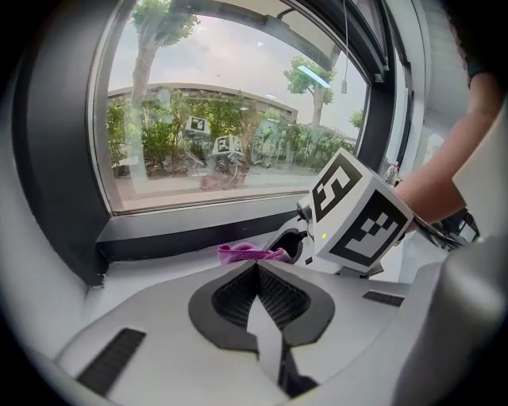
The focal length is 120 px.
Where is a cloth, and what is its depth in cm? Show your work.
Location: (247, 254)
Edge pixels: (217, 254), (287, 252)
Apparent size = √((287 - 217)² + (254 - 252)²) = 70 px
Physical size ≈ 8.9 cm
Depth = focal length · physical size / apparent size = 120 · 8.9 / 70 = 15.3 cm
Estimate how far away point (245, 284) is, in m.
0.081
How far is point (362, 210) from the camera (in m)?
0.056
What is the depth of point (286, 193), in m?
0.354
